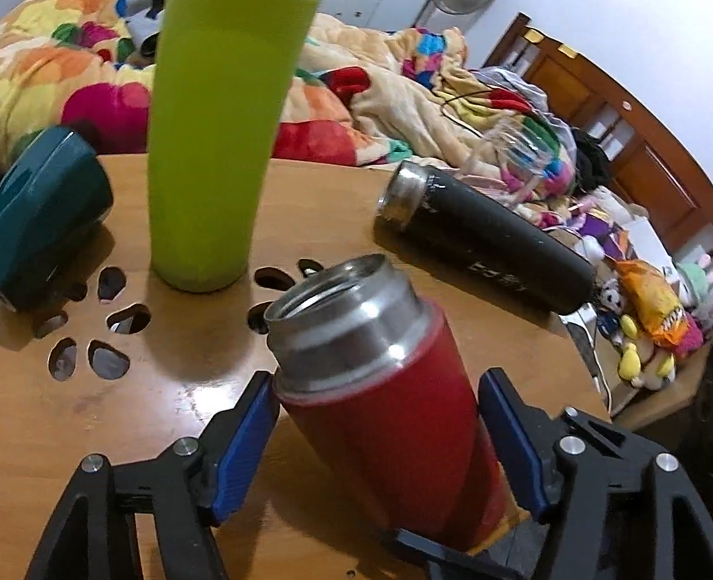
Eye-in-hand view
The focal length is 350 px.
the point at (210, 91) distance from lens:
10.6 cm
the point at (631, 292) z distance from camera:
66.3 cm
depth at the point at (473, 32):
149.4 cm
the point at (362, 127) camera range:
57.5 cm
